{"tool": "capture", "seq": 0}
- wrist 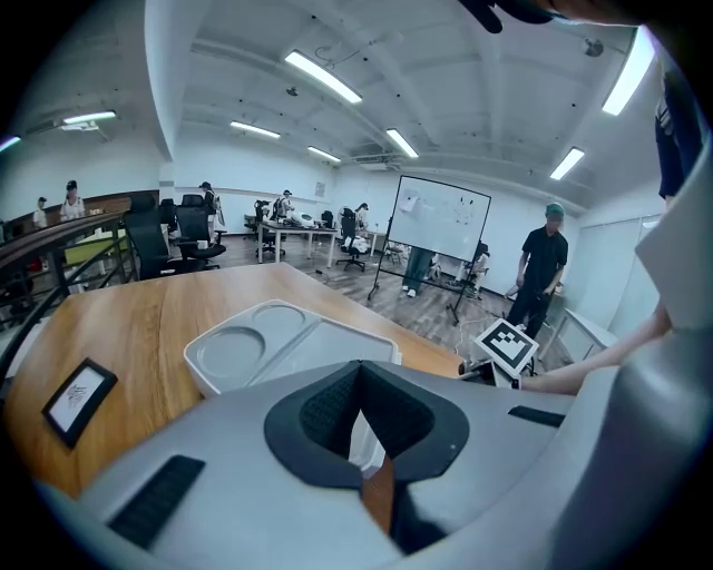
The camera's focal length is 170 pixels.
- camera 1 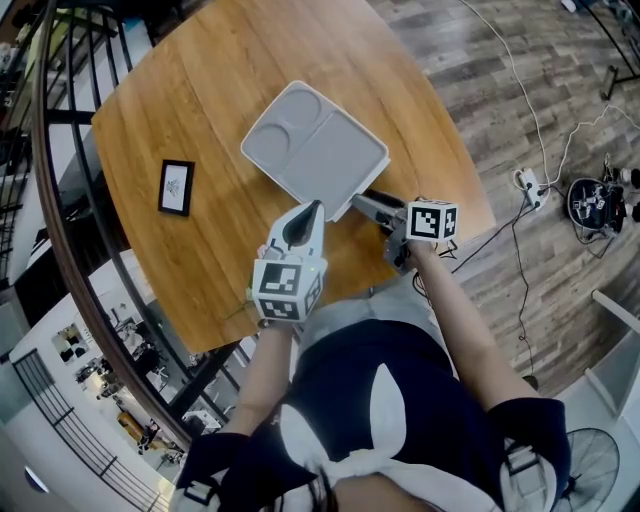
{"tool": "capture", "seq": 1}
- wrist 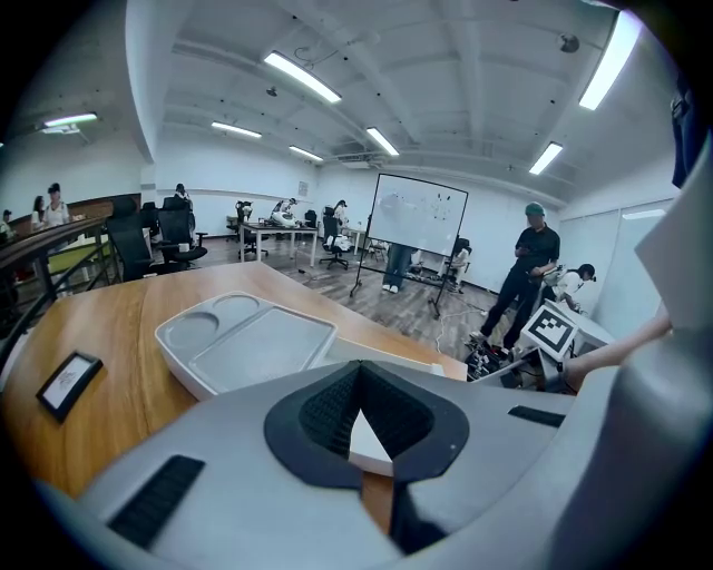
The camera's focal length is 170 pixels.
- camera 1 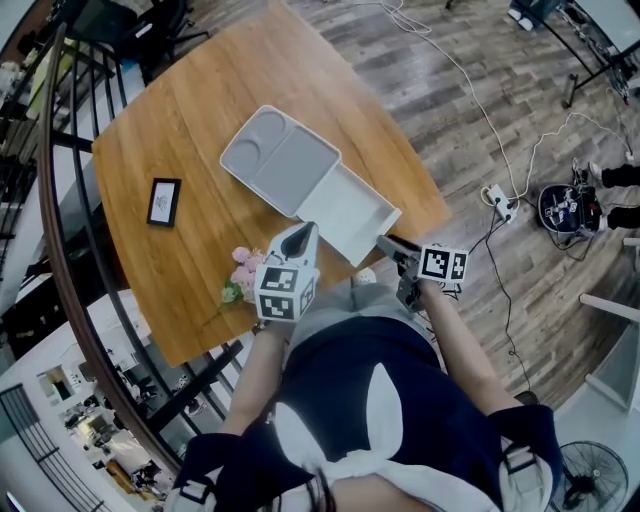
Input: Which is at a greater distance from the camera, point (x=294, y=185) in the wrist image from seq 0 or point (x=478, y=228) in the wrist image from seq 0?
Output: Point (x=294, y=185) in the wrist image from seq 0.
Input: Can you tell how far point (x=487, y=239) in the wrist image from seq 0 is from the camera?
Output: 3.97 m.
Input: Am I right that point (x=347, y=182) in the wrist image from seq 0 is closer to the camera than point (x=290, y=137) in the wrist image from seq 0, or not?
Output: No.
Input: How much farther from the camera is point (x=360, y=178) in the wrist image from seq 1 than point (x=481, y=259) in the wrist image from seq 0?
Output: 1.83 m.
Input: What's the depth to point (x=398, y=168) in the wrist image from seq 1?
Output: 4.76 m.
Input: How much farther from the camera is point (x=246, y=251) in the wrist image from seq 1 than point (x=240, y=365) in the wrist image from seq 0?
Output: 3.22 m.
